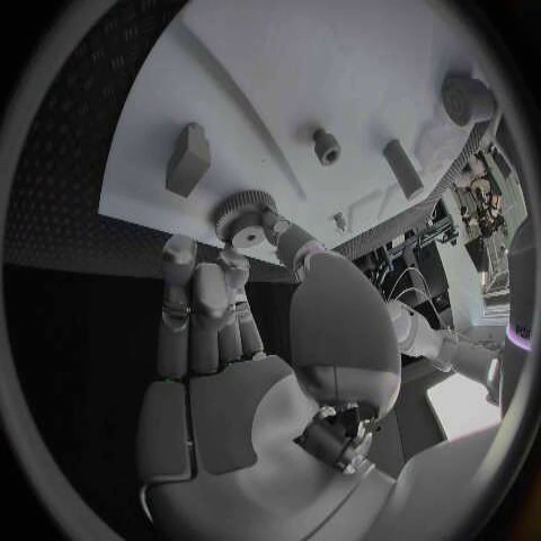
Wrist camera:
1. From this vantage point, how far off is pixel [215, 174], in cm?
About 8.8 centimeters from the camera.
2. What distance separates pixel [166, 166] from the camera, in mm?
Roughly 69 millimeters.
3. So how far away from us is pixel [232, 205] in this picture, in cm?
Looks like 11.1 centimeters.
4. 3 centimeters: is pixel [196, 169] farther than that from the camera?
yep
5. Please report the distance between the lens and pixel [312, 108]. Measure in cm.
Its depth is about 5.5 centimeters.
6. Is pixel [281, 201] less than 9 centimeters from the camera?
nope
